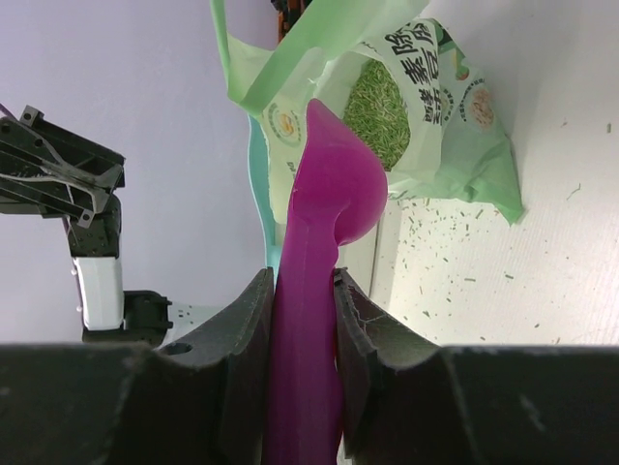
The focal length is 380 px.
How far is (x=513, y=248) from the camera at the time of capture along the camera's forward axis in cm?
37.1

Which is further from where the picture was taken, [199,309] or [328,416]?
[199,309]

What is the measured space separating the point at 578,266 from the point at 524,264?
52 mm

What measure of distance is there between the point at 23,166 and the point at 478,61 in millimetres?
449

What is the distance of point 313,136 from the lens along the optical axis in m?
0.178

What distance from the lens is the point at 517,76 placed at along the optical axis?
356 mm

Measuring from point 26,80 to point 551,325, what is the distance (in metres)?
1.015

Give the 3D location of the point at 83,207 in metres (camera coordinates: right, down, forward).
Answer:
(-0.212, -0.024, 0.351)

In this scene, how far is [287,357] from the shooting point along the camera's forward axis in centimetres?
10.8

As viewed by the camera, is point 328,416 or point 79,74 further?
point 79,74

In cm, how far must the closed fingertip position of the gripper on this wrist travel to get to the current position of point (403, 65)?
18.9

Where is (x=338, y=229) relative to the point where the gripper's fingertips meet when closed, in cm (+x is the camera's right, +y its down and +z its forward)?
(1.5, -1.9, 1.6)

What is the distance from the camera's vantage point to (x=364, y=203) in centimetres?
17.8

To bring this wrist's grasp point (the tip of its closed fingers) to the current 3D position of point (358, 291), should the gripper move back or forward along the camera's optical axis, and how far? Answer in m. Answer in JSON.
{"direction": "back", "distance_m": 0.033}

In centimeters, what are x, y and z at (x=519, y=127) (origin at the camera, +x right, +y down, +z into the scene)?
(20.0, -10.1, 35.6)

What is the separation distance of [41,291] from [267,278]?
1.031 meters

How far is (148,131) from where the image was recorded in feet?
2.946

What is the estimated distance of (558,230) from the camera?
32.5 cm

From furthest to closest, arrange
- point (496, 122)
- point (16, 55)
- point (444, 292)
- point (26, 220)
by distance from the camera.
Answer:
point (26, 220) → point (16, 55) → point (444, 292) → point (496, 122)

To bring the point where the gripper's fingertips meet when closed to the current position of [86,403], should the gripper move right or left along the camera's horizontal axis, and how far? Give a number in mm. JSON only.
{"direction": "left", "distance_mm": 17}

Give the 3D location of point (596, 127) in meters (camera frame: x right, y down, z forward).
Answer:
(0.225, -0.083, 0.292)

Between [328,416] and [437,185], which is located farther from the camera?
[437,185]

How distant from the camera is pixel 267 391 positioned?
0.101 metres

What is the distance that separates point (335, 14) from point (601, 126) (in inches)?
8.71

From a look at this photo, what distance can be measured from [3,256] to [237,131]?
0.623 meters

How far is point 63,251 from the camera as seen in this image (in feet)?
2.993

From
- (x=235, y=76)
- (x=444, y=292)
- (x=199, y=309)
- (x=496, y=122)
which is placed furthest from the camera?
(x=199, y=309)
